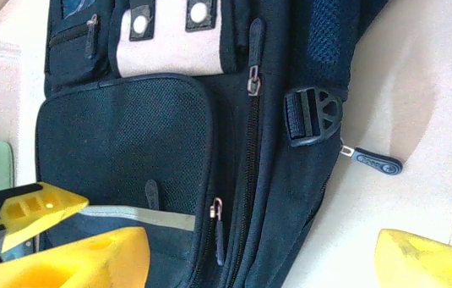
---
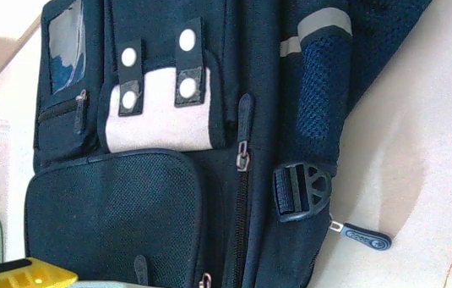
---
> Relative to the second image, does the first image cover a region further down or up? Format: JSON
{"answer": "down"}
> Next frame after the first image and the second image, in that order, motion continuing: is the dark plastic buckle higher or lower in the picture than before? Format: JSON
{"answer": "lower"}
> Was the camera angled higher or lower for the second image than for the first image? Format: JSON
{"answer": "higher"}
